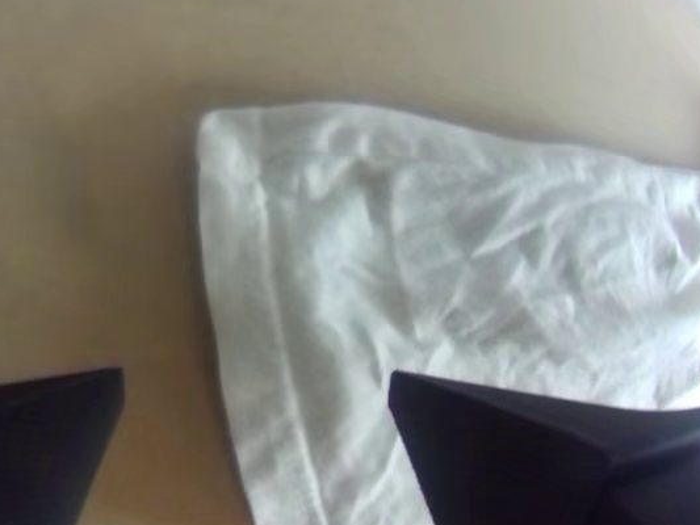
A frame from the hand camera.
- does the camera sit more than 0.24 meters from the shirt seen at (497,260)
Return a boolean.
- false
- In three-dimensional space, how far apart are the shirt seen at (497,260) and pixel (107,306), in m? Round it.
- 0.15 meters
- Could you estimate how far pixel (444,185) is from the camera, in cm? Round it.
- 18 centimeters
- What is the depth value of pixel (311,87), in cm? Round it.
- 17 centimeters
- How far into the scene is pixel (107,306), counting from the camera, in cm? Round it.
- 14 centimeters
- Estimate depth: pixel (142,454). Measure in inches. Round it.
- 5 inches
